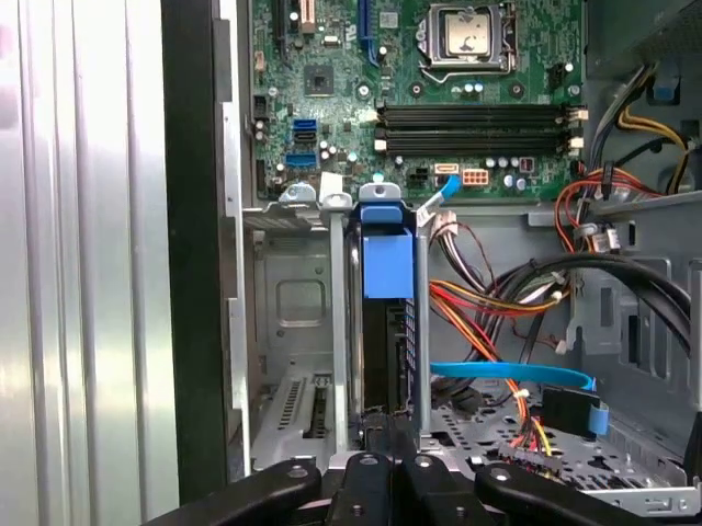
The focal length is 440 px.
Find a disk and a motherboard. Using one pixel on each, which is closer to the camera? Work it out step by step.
Disk: pixel (387, 267), depth ≈ 18.2 cm
Motherboard: pixel (439, 66), depth ≈ 31.4 cm
Comparison: 18.2 < 31.4
Closer: disk
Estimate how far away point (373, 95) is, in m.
0.32
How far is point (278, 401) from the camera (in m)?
0.27
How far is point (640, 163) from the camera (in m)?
0.33
